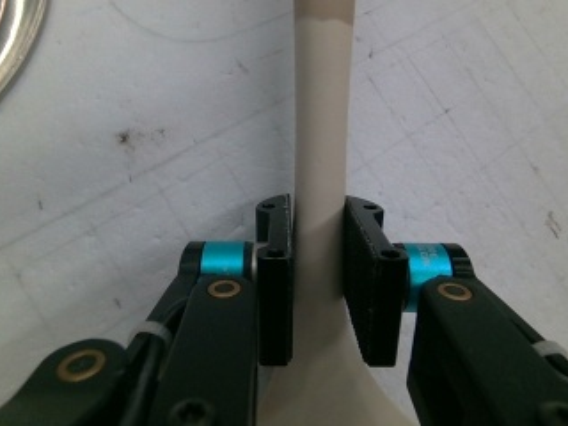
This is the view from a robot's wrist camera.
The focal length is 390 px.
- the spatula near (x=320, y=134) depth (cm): 8.8
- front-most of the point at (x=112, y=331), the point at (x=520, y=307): point at (x=112, y=331)
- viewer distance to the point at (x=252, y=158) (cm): 11.4
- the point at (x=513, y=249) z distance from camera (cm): 13.1
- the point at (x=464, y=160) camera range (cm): 13.3
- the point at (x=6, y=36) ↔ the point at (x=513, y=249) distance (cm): 16.5
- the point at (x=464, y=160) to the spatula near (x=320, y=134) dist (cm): 7.0
